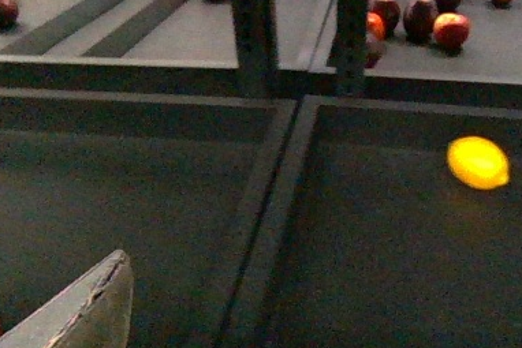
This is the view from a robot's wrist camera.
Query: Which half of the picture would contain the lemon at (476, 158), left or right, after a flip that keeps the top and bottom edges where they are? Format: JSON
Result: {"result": "left"}
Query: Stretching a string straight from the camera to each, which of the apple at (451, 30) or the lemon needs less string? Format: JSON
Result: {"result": "the lemon"}
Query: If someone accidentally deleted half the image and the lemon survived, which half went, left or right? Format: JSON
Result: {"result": "left"}
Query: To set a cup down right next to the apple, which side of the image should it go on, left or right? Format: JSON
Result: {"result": "right"}
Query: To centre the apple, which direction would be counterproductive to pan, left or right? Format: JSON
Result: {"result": "left"}
